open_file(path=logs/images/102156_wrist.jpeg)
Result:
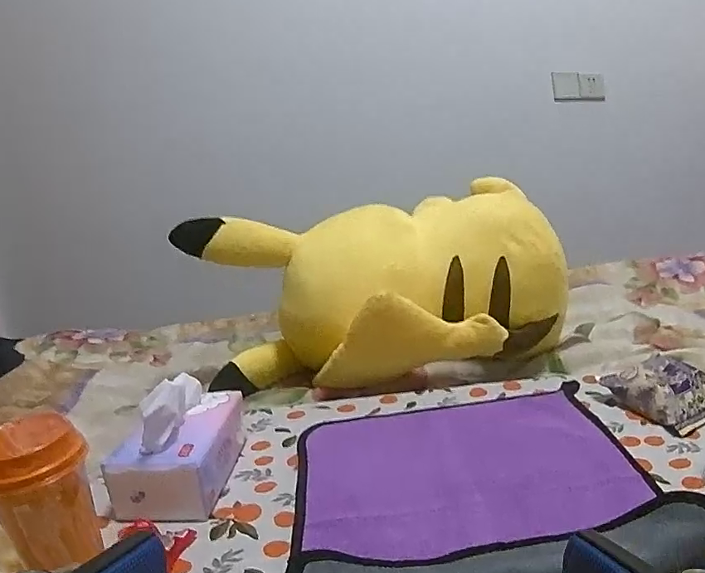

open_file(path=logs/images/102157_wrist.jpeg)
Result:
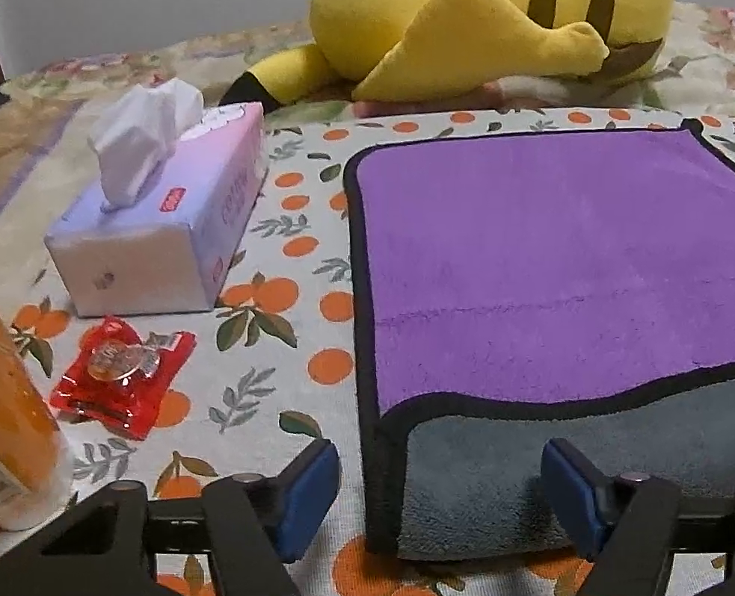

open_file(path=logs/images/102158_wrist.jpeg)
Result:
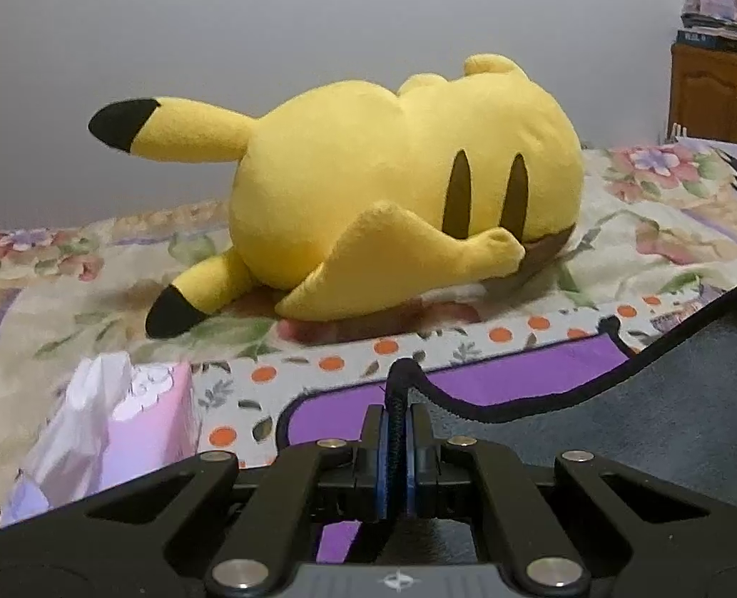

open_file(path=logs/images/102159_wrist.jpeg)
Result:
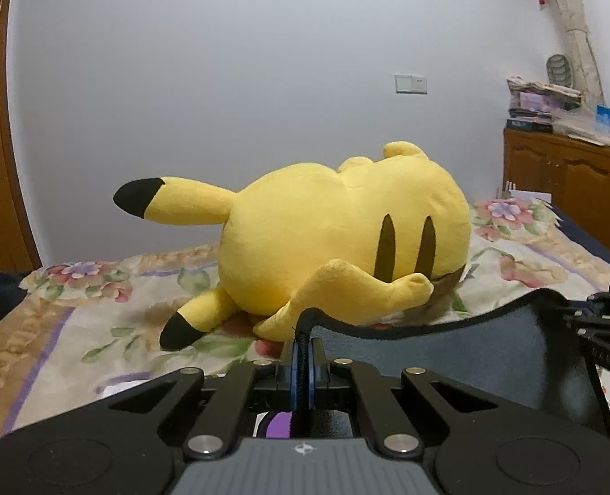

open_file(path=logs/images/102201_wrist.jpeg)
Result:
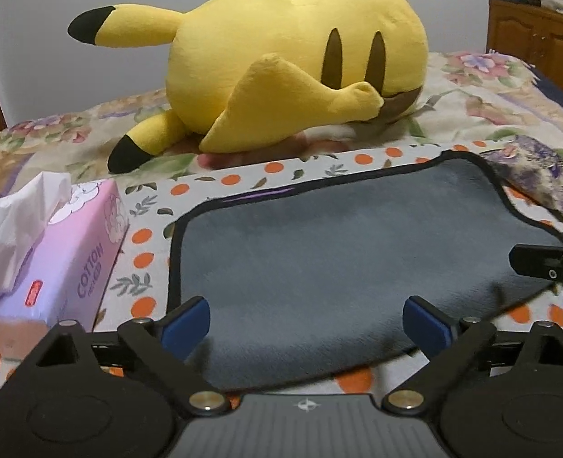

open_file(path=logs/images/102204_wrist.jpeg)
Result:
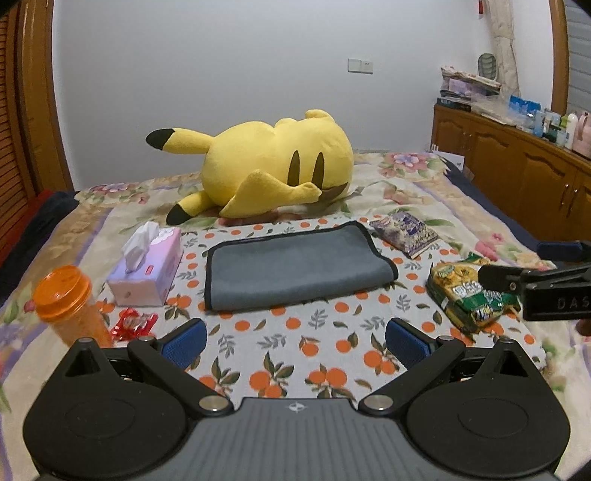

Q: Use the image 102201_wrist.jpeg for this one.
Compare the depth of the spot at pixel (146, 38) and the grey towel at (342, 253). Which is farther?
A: the spot at pixel (146, 38)
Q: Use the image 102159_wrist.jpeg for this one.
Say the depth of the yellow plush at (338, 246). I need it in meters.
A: 0.42 metres
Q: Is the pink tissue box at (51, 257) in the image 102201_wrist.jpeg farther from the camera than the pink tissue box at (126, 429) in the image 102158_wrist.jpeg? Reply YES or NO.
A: NO
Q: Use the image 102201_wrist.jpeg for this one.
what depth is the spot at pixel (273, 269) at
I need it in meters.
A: 0.23 metres
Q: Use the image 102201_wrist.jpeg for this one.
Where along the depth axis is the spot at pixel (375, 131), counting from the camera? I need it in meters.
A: 0.47 metres
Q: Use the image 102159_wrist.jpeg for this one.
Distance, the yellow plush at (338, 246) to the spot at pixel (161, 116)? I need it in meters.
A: 1.23 metres
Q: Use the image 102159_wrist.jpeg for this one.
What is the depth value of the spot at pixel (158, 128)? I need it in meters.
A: 1.29 metres
